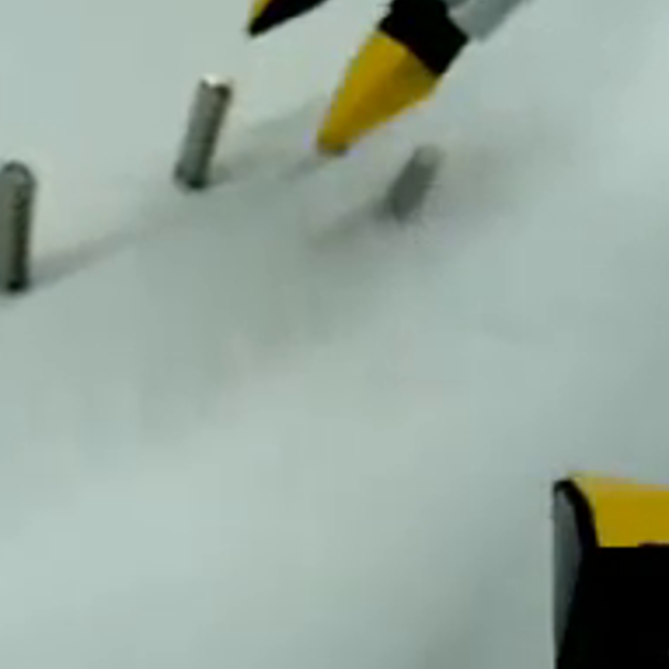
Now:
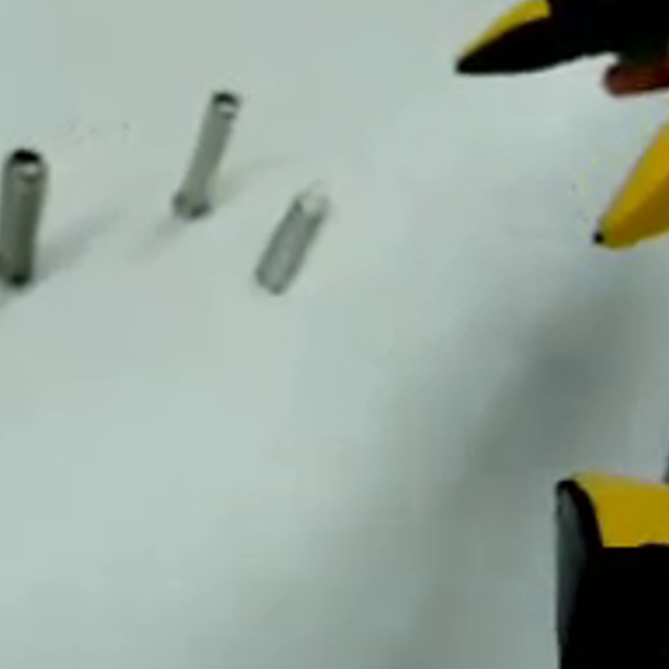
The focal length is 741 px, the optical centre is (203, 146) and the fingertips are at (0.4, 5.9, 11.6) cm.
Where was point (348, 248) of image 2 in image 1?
[456, 194]
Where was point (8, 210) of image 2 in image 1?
[194, 128]
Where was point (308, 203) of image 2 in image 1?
[424, 156]
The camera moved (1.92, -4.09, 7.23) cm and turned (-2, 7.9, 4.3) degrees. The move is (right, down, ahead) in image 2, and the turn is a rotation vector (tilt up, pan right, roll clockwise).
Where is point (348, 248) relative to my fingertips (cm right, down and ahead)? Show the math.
In image 1: (456, 194)
Lens distortion: small
Corrected for the turn = (456, 194) rotated by (2, -7.9, -4.3) degrees = (348, 152)
Shift in y = 152 - 248 = -96 px
Pixels from centre = 152 - 146 = 6 px
Depth = (focal length * move down - pixels from centre * move ahead) / shift = (741 * (-4.09) - 6 * 7.23) / (-96) = (-3030.69 - 43.38) / (-96) = -3074.07 / (-96) = 32.0 cm
Right of the camera ~ 6.4 cm
Down from the camera ~ 4.5 cm
Offset = (right, down, depth) - fingertips = (6.4, 4.5, 32.0) - (0.4, 5.9, 11.6) = (6.0, -1.4, 20.4) cm
Would closing now pinch that exact spot? no
